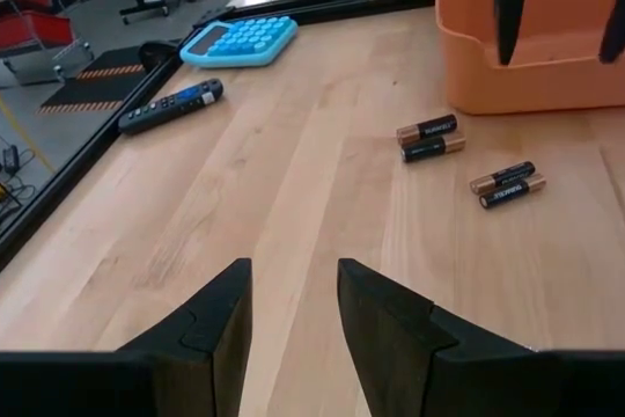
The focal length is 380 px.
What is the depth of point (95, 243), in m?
0.355
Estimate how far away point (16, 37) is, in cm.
342.4
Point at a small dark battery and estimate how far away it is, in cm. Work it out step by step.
Location: (526, 185)
Edge pixels: (480, 203), (544, 179)
Apparent size = √((544 − 480)² + (203 − 179)²) = 68 px
Actual size ≈ 4.6 cm
Distance from the camera = focal length × actual size ÷ apparent size = 380 × 4.6 ÷ 68 = 25.7 cm
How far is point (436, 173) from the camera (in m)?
0.294
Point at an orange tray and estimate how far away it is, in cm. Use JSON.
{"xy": [554, 79], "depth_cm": 28.1}
